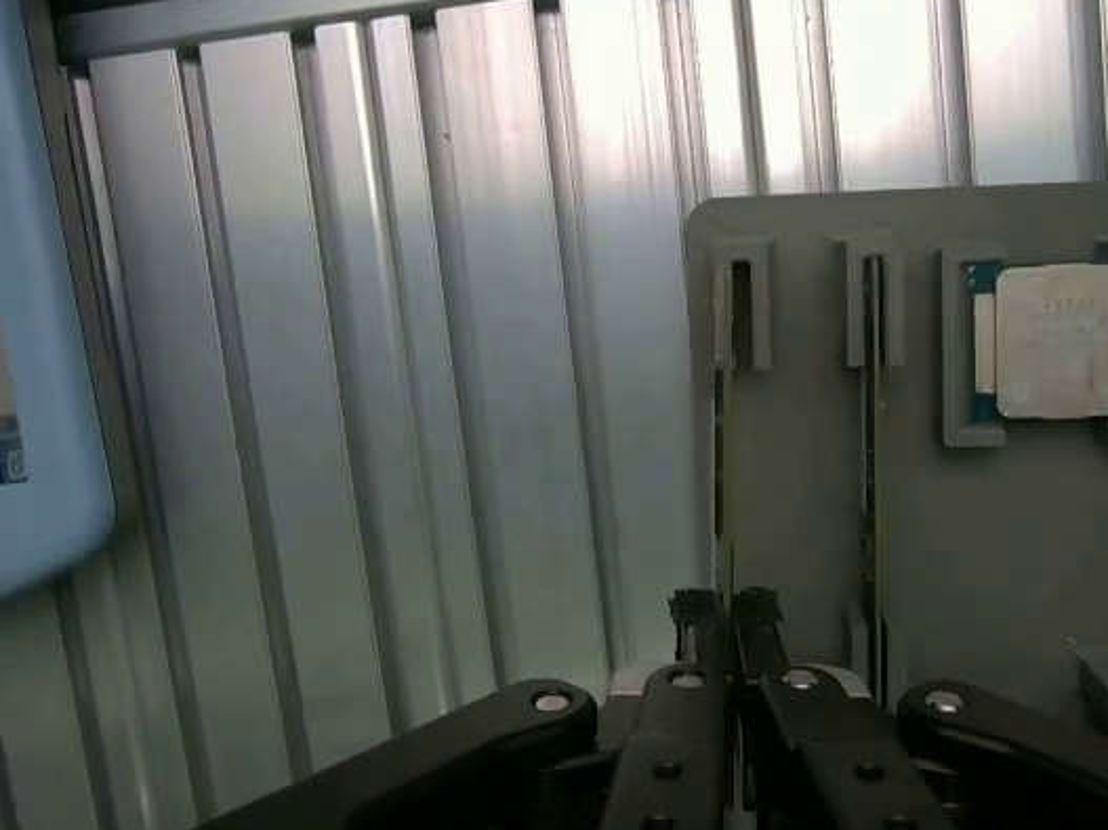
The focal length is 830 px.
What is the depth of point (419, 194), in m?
0.27
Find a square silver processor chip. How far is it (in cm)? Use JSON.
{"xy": [1067, 318], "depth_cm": 22.8}
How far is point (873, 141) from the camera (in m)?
0.25
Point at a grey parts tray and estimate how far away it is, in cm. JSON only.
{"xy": [1031, 538], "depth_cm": 24.9}
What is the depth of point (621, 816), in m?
0.08
